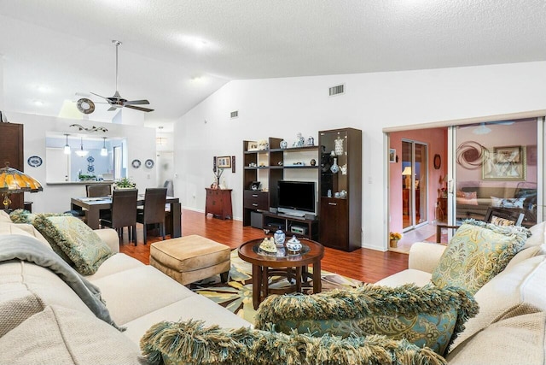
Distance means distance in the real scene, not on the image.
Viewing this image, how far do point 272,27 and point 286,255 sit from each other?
2528 mm

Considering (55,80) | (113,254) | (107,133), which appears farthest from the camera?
(107,133)

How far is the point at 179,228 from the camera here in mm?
5262

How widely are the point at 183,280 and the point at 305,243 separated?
4.24ft

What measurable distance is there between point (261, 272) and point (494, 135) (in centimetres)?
356

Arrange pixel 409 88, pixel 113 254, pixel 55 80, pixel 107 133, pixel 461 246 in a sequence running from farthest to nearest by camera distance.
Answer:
1. pixel 107 133
2. pixel 55 80
3. pixel 409 88
4. pixel 113 254
5. pixel 461 246

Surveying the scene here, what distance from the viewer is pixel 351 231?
4473 mm

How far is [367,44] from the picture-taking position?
3379 mm

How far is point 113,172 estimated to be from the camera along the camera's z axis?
9.83 metres

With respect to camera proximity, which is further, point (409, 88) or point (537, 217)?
point (409, 88)

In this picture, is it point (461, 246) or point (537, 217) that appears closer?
point (461, 246)

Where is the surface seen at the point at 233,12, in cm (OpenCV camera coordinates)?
(-43, -182, 304)

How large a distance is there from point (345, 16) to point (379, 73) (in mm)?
1969

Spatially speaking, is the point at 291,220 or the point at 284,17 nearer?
the point at 284,17

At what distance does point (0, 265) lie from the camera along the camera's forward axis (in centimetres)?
99

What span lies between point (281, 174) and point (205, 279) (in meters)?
3.33

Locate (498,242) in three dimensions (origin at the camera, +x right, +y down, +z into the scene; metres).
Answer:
(1.27, 0.34, 1.59)

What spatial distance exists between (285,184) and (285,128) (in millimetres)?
1244

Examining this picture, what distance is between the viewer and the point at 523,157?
357cm

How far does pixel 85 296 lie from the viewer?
46.4 inches

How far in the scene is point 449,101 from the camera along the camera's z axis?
3.85 m

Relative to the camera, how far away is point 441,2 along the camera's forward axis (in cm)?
231

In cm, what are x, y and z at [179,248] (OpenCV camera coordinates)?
(-95, 66, 287)
